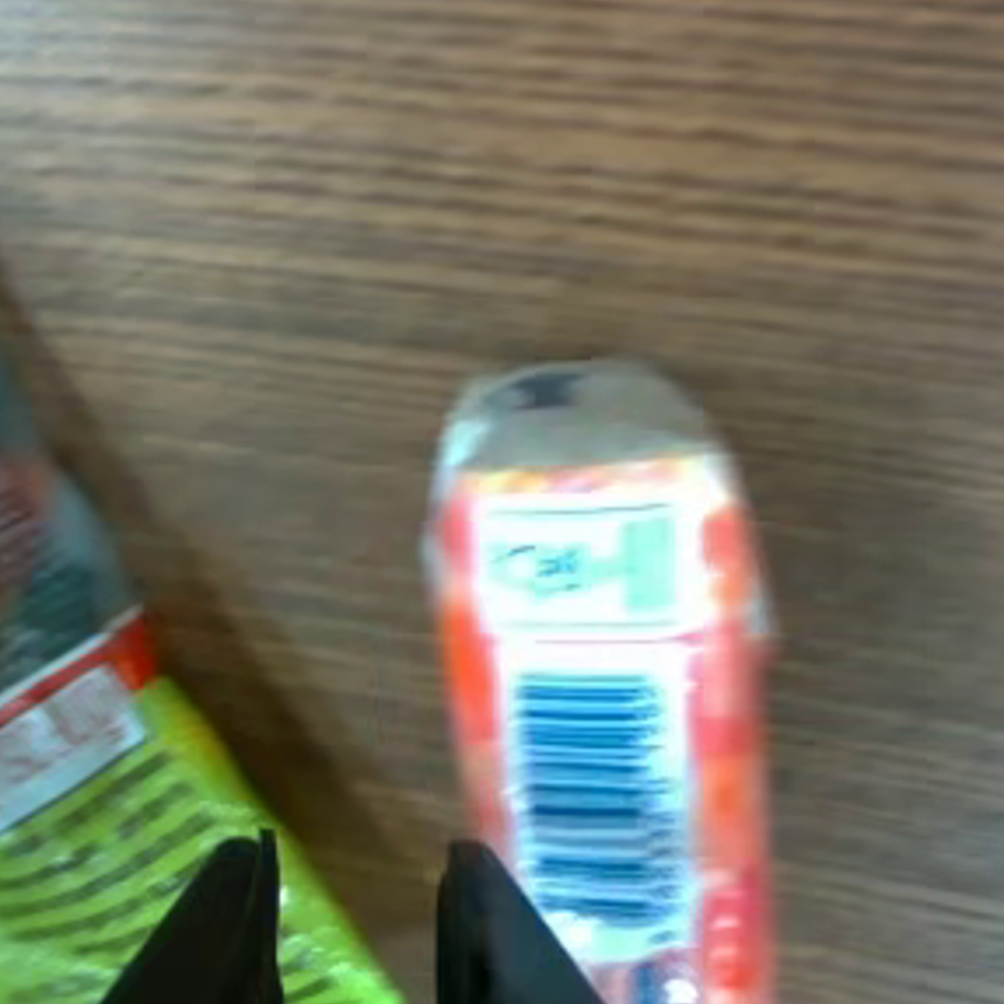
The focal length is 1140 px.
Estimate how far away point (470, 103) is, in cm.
13.8
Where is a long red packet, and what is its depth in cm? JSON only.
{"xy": [596, 578], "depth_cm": 9.4}
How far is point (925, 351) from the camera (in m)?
0.14
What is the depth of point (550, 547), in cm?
9.4
